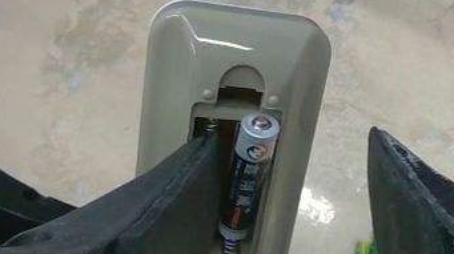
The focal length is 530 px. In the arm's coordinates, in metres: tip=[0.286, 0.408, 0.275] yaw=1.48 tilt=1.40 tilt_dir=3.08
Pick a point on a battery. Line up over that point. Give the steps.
Battery: pixel (258, 130)
Spot straight below the gripper: (289, 141)
Gap right in the picture ≈ -0.005 m
Gap up in the picture ≈ -0.004 m
Picture right, in the arm's axes = (cos(yaw), sin(yaw)) = (cos(1.48), sin(1.48)) = (0.091, 0.996)
Picture up, in the arm's axes = (-sin(yaw), cos(yaw)) = (-0.996, 0.091)
Move = gap right × picture right + gap up × picture up = -0.005 × (0.091, 0.996) + (-0.004) × (-0.996, 0.091) = (0.004, -0.005) m
Target = tip + move = (0.286, 0.408) + (0.004, -0.005) = (0.290, 0.403) m
Length of the move = √(0.004² + (-0.005)²) = 0.006 m
Lined up already (within 0.02 m)? 0.006 < 0.02, so yes
